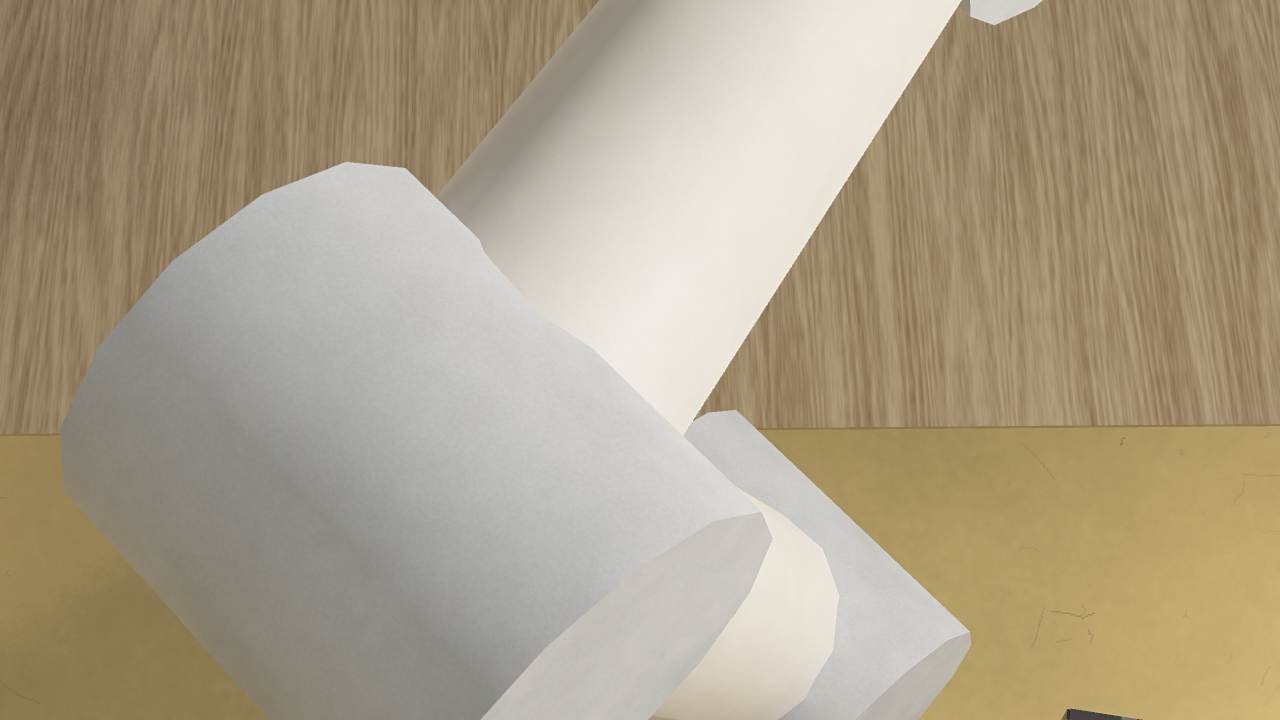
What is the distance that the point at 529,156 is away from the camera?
1.648 ft

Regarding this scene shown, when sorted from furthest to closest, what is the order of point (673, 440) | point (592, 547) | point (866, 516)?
point (866, 516) → point (673, 440) → point (592, 547)

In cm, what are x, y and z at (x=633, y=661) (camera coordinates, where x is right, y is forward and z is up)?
(-0.1, 46.1, -6.1)

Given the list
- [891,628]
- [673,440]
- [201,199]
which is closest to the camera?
[673,440]

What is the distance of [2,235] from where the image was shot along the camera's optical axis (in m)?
1.74

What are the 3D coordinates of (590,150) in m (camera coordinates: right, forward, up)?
(-0.011, 0.501, 0.046)

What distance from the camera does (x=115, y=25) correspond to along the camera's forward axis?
1.83 meters

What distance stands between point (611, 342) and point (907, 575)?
0.30m

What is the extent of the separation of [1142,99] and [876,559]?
1156 millimetres

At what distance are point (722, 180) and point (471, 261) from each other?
2.79 inches

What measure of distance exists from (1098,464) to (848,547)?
216mm

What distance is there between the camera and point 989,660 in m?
0.88

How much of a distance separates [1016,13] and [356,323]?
12.83 inches

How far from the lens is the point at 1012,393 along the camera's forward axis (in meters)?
1.69

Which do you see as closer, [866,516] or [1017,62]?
[866,516]

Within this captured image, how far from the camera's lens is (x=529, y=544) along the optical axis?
42.0cm

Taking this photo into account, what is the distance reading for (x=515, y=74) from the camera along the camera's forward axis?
181.8cm

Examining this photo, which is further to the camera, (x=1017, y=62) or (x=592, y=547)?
(x=1017, y=62)

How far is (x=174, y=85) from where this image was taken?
180.8 cm

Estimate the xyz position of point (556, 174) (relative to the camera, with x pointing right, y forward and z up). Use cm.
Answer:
(-1.8, 49.4, 4.0)

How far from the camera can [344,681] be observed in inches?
16.81

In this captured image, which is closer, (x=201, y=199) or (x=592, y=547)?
(x=592, y=547)

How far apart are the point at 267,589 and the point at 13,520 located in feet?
1.62
